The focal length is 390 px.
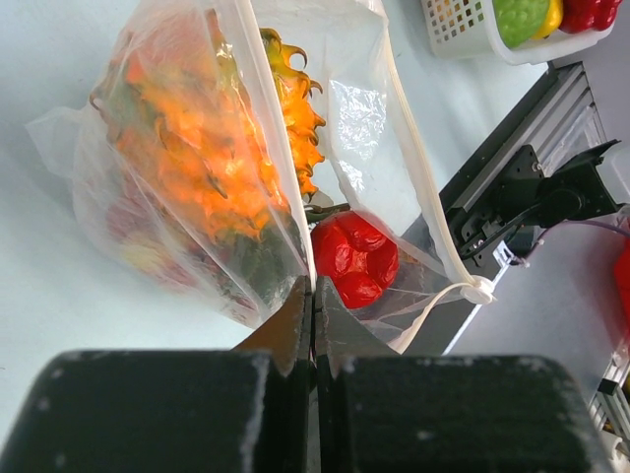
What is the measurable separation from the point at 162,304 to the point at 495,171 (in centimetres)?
45.5

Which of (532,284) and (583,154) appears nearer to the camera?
(583,154)

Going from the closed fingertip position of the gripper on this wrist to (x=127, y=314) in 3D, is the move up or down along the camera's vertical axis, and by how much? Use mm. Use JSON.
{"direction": "down", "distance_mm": 43}

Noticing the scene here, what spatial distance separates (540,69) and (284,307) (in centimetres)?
66.6

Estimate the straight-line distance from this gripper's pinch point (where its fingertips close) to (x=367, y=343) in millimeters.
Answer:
66

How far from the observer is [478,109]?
0.52 m

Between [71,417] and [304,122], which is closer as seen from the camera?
[71,417]

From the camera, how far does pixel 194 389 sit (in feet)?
0.11

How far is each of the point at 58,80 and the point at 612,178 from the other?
0.51 m

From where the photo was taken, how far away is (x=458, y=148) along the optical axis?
499 millimetres

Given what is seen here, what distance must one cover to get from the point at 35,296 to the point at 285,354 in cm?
28.4

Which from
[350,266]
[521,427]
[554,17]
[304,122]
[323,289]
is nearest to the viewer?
[521,427]

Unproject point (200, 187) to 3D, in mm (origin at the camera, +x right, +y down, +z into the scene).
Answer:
(-46, -20, 151)

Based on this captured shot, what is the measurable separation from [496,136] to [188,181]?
1.682ft

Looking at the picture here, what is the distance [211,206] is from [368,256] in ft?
0.42

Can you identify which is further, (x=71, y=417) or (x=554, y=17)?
(x=554, y=17)

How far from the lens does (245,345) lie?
0.08m

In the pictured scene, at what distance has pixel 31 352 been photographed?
10.94 inches

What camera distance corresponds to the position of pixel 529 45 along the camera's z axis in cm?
41.6

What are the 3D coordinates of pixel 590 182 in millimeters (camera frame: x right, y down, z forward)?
(290, -61, 407)

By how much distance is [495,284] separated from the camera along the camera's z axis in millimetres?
546

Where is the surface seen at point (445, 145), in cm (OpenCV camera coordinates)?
(16.1, -12.0, 48.6)

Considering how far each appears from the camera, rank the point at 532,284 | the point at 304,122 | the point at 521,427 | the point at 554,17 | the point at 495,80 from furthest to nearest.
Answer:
the point at 532,284 → the point at 495,80 → the point at 554,17 → the point at 304,122 → the point at 521,427

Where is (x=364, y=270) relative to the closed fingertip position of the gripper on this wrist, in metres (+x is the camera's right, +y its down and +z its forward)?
(0.033, 0.003, 0.106)

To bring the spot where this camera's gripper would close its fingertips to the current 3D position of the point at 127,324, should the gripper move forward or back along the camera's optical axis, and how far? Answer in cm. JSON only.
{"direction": "forward", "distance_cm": 16.0}

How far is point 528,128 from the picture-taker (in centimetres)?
56.9

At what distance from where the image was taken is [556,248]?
62.4 cm
